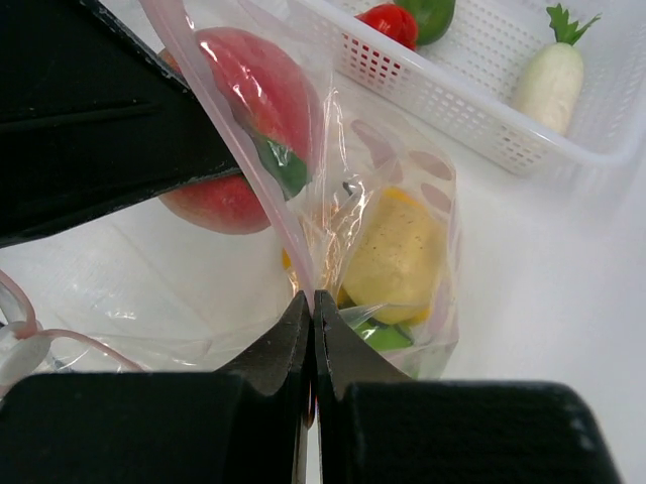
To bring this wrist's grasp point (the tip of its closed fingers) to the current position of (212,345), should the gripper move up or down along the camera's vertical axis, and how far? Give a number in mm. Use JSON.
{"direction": "down", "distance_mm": 63}

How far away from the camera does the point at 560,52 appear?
0.386 m

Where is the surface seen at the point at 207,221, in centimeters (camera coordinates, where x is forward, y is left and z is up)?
(14.0, 4.1, 0.8)

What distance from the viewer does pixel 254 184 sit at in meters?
0.132

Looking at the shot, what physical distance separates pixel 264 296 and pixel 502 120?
241mm

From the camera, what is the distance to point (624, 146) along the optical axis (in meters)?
0.307

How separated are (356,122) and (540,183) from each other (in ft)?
0.661

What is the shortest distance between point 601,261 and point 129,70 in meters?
0.444

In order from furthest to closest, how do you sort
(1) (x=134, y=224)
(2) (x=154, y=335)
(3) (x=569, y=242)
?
(3) (x=569, y=242)
(1) (x=134, y=224)
(2) (x=154, y=335)

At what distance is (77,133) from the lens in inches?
3.66

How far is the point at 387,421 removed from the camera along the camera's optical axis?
0.032 meters

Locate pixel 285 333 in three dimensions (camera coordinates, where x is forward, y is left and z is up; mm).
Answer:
(101, 10, -22)

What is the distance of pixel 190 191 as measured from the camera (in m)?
0.130

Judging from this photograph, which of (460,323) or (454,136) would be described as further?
(454,136)

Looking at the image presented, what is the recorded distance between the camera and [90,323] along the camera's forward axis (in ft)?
1.061

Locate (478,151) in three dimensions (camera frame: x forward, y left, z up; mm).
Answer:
(402, -159, 96)

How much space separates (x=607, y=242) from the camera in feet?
1.308

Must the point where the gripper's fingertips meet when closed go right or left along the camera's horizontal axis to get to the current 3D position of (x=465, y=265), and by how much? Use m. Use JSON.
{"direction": "right", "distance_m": 0.139}

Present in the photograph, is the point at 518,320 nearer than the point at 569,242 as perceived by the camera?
Yes

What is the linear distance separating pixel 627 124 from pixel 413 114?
0.601 feet

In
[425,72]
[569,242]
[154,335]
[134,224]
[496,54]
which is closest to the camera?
[425,72]

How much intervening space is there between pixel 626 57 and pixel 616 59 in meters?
0.011

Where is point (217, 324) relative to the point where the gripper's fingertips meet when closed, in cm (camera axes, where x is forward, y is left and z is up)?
(18.6, 8.6, -4.7)

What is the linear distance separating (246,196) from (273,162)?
0.015 meters

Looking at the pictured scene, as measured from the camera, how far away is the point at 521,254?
0.384 meters

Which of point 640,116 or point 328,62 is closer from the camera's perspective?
point 640,116

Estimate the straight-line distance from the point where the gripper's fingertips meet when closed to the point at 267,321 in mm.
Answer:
200
